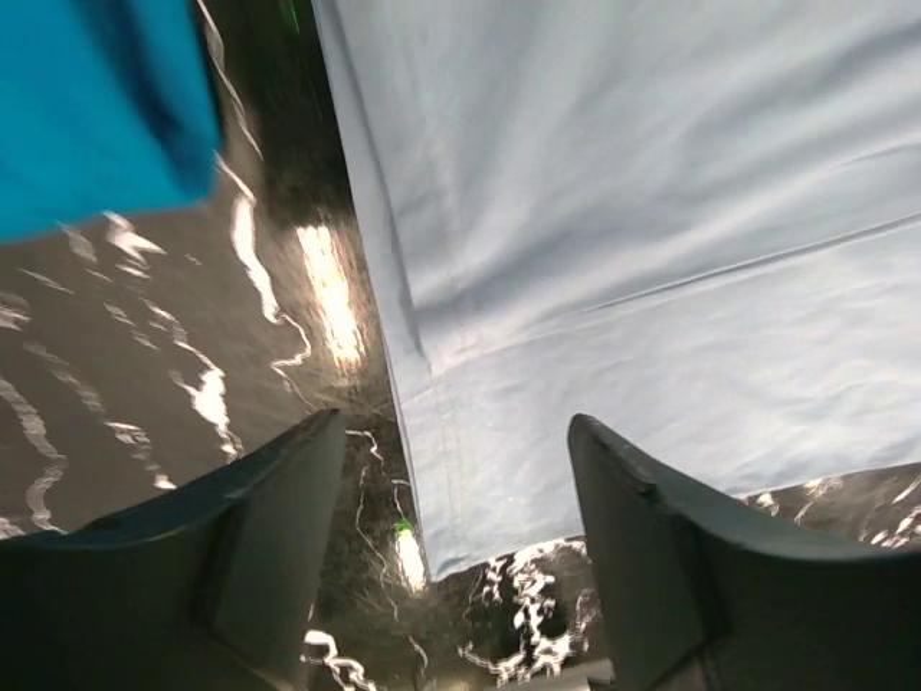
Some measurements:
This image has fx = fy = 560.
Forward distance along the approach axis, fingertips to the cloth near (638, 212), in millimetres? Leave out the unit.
97

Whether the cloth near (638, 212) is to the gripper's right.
Yes.

